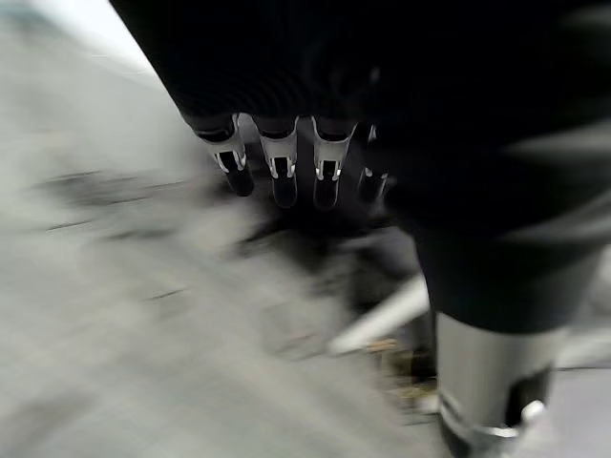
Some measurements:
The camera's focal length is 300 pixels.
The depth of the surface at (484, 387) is 82 mm.
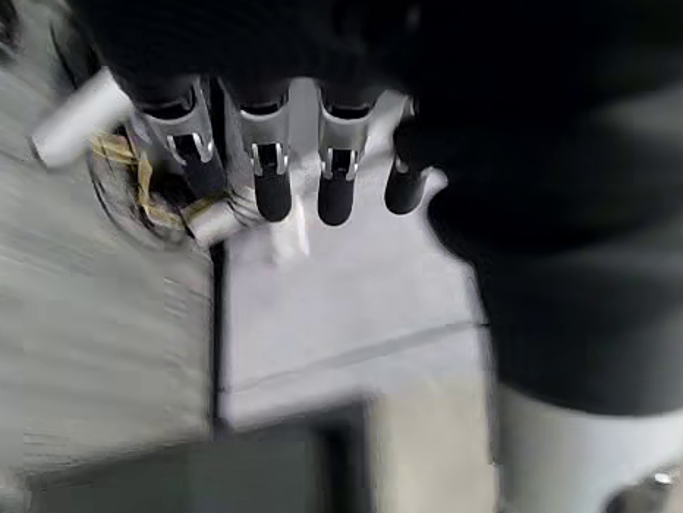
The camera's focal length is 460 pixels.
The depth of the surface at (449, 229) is 81 mm.
